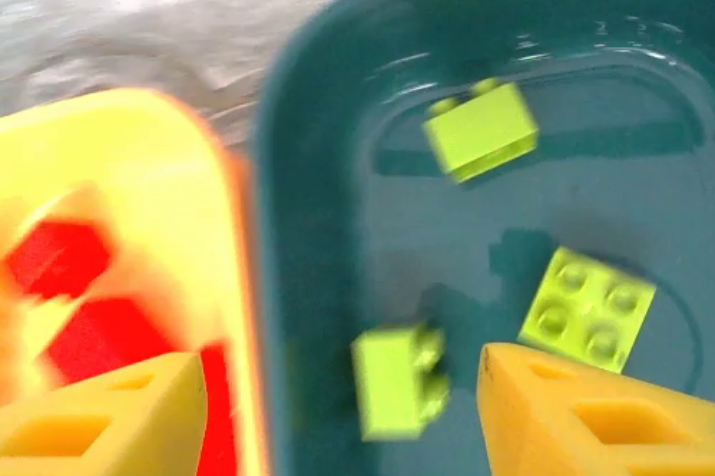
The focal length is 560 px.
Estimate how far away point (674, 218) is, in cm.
19.2
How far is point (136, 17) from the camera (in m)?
0.282
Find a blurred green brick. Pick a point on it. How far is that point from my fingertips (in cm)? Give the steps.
Where the fingertips would meet: pixel (340, 374), depth ≈ 9.3 cm
Blurred green brick: pixel (401, 382), depth ≈ 18.1 cm
Forward = object depth - fingertip depth = 18.1 - 9.3 = 8.8 cm
Right of the fingertips ≈ 2.1 cm
Down from the fingertips ≈ 3.6 cm
Total distance = √(forward² + right² + down²) = √(8.8² + 2.1² + 3.6²) = 9.7 cm
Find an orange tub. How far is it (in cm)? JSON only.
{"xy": [146, 162], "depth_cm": 25.2}
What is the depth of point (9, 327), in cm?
25.4
